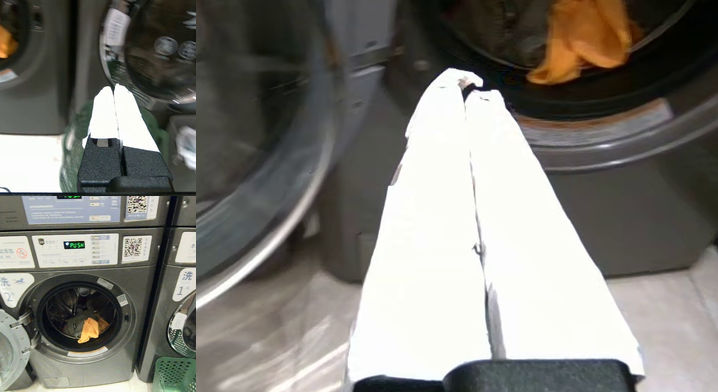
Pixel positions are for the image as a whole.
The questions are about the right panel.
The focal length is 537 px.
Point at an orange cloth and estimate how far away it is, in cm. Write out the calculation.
Position in the image: (585, 29)
Edge pixels: (547, 22), (632, 51)
Apparent size = sqrt((632 - 547)^2 + (51 - 22)^2) = 90 px
Actual size: about 12.2 cm
Depth = focal length * actual size / apparent size = 537 * 12.2 / 90 = 72.8 cm
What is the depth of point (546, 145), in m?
0.723
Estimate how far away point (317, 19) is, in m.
0.462
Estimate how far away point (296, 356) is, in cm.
82.1
